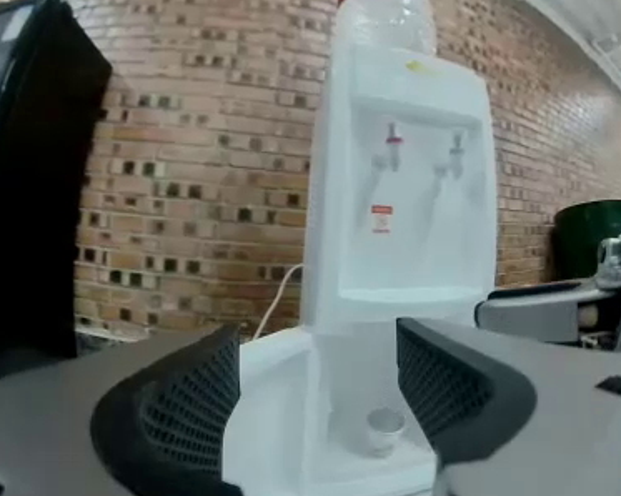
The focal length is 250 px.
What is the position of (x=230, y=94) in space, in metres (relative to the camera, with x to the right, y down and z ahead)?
(-0.283, -0.519, 0.736)

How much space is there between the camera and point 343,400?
36.9 cm

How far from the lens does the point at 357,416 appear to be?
1.223 ft

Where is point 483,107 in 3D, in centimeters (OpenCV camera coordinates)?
(30.7, -23.5, 33.7)

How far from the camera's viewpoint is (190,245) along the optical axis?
77.0 cm

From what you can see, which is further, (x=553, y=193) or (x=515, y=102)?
(x=553, y=193)

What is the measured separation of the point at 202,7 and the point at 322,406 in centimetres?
128.4

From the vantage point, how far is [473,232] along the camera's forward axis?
0.37 m

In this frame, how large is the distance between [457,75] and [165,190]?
0.84m

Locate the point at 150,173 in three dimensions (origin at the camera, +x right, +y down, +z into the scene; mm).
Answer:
(-525, -222, 718)

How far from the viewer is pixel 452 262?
1.255ft

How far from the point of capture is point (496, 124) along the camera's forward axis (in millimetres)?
975

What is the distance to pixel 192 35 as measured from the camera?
67.4 centimetres

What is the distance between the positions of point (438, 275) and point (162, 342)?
1.303 ft

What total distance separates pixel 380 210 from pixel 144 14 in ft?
3.83

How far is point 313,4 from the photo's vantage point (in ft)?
2.42

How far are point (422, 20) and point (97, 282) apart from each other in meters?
1.19

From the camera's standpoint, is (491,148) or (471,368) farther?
(491,148)

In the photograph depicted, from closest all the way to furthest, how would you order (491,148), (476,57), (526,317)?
1. (526,317)
2. (491,148)
3. (476,57)

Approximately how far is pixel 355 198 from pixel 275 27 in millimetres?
877

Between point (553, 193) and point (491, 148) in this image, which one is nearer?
point (491, 148)

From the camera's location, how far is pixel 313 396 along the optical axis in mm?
375

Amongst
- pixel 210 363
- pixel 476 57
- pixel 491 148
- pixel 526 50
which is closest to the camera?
pixel 210 363
